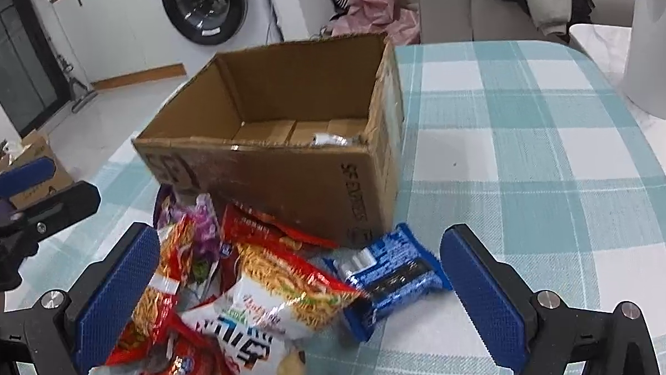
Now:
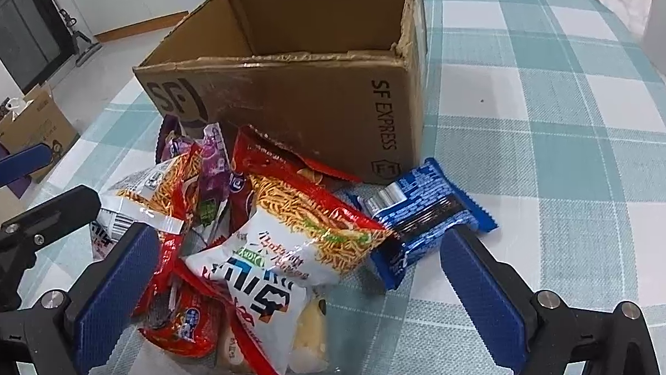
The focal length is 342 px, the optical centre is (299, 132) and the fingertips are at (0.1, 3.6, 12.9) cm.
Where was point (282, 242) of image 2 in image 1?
[262, 304]
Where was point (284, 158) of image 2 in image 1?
[267, 229]
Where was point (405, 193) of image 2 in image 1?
[375, 258]
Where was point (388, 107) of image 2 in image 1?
[357, 185]
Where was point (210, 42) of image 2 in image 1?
[202, 111]
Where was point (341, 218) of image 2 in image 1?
[315, 283]
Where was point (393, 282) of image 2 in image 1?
[364, 335]
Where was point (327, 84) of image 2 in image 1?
[302, 167]
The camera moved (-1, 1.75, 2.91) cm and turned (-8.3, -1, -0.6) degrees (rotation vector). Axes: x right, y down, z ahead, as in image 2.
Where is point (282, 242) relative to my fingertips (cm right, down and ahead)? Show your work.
Match in image 1: (262, 304)
Lens distortion: too large to triangulate
Depth by eye ≈ 15.4 cm
Right of the camera ≈ -0.8 cm
Down from the camera ≈ 5.1 cm
Offset = (right, down, depth) − fingertips = (-0.8, 5.1, 15.4) − (0.1, 3.6, 12.9) = (-0.9, 1.5, 2.5) cm
Between the fingers? no
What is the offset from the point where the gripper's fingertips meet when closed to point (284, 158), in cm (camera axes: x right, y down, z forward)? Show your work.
Match in image 1: (267, 229)
Lens distortion: too large to triangulate
Depth by eye ≈ 21.7 cm
Right of the camera = (x − centre x) × depth / focal length = (284 − 299) × 21.7 / 342 = -1.0 cm
Down from the camera = (y − centre y) × depth / focal length = (158 − 132) × 21.7 / 342 = 1.6 cm
Offset = (right, down, depth) − fingertips = (-1.0, 1.6, 21.7) − (0.1, 3.6, 12.9) = (-1.1, -2.0, 8.8) cm
Between the fingers? no
